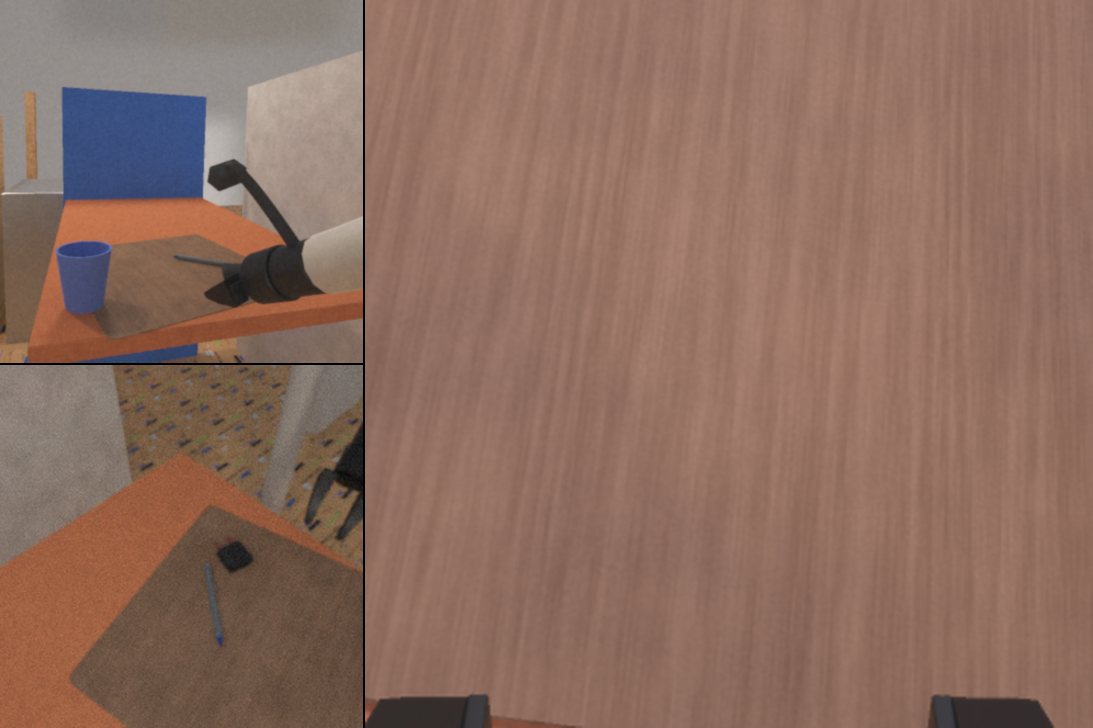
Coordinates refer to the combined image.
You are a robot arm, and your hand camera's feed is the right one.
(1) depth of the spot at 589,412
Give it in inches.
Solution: 8.3 inches
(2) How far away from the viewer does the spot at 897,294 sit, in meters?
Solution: 0.230 meters
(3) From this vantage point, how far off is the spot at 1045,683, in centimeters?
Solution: 21.0 centimeters
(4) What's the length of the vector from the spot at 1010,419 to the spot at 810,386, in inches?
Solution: 1.2 inches
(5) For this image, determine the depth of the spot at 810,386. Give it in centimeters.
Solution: 22.1 centimeters
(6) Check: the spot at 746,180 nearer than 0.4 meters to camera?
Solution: Yes
